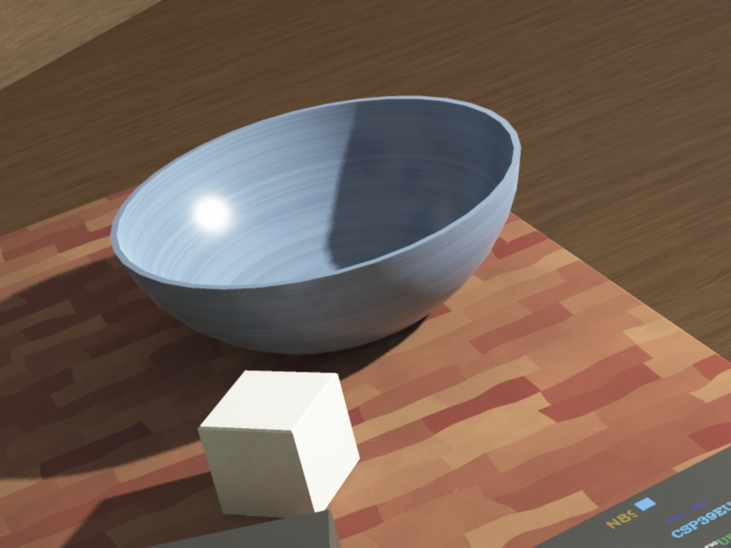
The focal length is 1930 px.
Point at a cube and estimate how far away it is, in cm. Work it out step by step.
Pixel: (279, 444)
Edge pixels: (208, 460), (350, 423)
Size in pixels = √((350 − 208)² + (460 − 423)²) = 147 px
Actual size ≈ 5.7 cm
Depth = focal length × actual size / size in pixels = 1930 × 5.7 / 147 = 74.8 cm
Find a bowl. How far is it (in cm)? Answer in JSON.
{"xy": [323, 222], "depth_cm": 91.6}
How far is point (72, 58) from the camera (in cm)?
419.0
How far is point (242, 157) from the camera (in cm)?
91.7
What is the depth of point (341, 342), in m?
0.801
